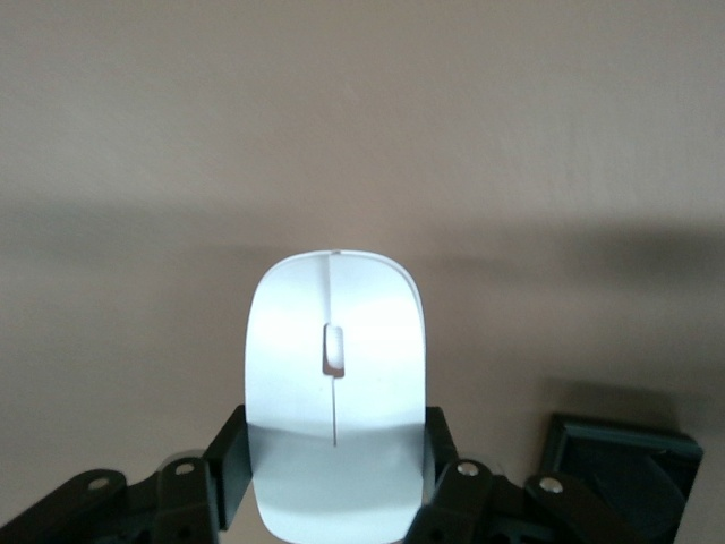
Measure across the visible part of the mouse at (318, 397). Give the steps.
Real size ≈ 5.6 cm
Endpoints: (245, 397), (424, 397)
Apparent size = 424 - 245 = 179 px
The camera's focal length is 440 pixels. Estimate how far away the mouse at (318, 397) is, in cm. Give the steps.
Depth = focal length · real size / apparent size = 440 · 5.6 / 179 = 13.8 cm
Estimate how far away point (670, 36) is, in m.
0.196
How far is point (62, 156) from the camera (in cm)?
20.6
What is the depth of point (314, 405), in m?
0.137
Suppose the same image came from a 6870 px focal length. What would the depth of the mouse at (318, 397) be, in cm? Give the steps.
Depth = focal length · real size / apparent size = 6870 · 5.6 / 179 = 214.9 cm
